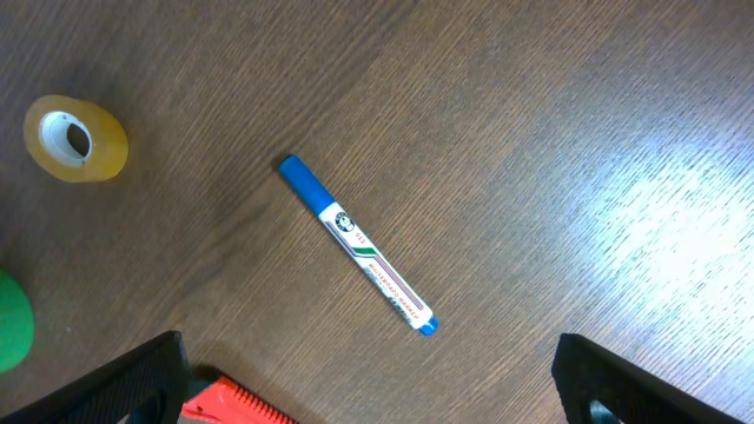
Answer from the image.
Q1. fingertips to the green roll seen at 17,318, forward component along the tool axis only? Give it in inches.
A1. 5.5 inches.

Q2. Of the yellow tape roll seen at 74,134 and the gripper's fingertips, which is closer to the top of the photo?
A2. The yellow tape roll seen at 74,134.

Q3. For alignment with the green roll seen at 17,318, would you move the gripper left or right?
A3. Left.

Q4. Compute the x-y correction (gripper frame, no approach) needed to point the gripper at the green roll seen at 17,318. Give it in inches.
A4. 10.0 inches to the left, then 4.3 inches down.

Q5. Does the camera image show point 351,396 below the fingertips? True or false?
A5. True.

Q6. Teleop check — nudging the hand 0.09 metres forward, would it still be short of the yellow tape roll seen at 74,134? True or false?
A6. True.

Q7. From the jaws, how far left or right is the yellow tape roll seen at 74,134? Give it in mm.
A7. 203 millimetres to the left.

